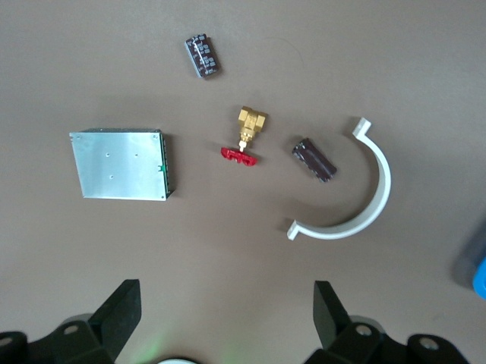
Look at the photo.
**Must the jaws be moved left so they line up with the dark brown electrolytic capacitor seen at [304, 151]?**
nope

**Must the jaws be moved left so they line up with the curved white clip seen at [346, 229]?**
nope

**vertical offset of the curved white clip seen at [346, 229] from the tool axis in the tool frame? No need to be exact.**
26 millimeters down

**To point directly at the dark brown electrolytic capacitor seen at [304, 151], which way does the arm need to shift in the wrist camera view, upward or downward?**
up

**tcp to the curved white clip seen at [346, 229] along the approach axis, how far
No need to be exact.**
267 millimeters

